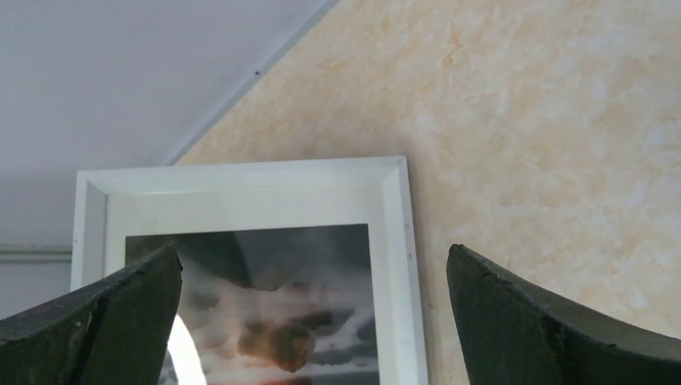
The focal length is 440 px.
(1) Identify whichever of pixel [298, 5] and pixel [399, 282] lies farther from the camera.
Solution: It would be pixel [298, 5].
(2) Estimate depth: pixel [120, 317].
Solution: Roughly 9.9 cm.
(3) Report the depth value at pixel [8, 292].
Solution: Somewhere near 86.3 cm.
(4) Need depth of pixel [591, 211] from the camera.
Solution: It's roughly 38.1 cm from the lens.
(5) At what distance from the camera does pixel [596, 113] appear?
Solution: Close to 38.7 cm.
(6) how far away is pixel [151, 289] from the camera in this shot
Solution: I'd estimate 11.8 cm.
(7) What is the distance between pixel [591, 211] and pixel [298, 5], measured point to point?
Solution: It's about 44.5 cm.
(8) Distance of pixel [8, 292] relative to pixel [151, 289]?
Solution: Roughly 98.7 cm.
